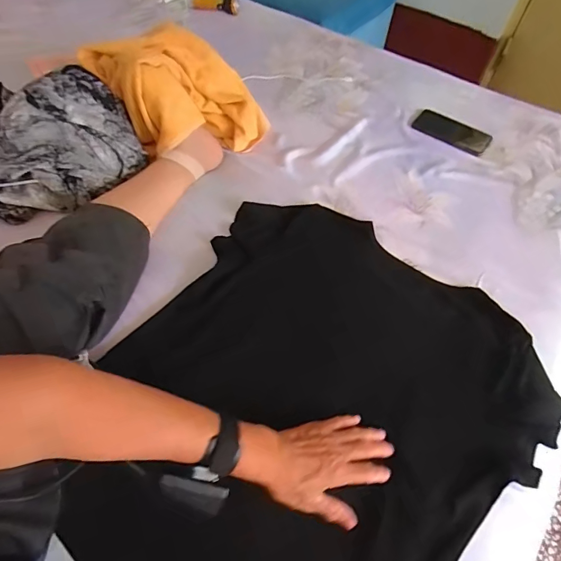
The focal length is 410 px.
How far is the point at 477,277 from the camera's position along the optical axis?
0.666 metres

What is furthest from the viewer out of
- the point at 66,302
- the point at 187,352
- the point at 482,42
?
the point at 482,42

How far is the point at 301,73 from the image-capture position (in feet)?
3.039

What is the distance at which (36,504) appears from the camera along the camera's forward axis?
43.2 centimetres

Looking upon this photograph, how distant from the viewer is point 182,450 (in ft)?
1.255

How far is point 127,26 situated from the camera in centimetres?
104.3

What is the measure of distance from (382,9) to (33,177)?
1.295 m

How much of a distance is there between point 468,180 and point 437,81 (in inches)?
12.32

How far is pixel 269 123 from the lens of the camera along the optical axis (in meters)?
0.795

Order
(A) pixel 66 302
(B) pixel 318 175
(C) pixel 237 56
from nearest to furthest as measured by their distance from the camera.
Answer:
1. (A) pixel 66 302
2. (B) pixel 318 175
3. (C) pixel 237 56

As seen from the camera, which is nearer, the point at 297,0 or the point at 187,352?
the point at 187,352

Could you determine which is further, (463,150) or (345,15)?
(345,15)

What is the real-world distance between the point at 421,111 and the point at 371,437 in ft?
2.260

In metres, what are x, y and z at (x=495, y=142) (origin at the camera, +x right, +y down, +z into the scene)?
(0.430, -0.276, 0.831)

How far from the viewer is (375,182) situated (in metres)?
0.765

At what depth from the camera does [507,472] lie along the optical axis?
1.583 feet

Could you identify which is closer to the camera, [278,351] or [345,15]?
[278,351]

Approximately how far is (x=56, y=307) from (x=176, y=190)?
0.296m

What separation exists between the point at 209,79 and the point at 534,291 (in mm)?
662

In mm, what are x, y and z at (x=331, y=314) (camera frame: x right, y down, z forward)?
(76, 51, 615)

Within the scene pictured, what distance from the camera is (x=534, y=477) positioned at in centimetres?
48.2

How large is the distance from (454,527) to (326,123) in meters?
0.719

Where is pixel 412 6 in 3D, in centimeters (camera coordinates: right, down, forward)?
(45.7, -95.2, 144.8)
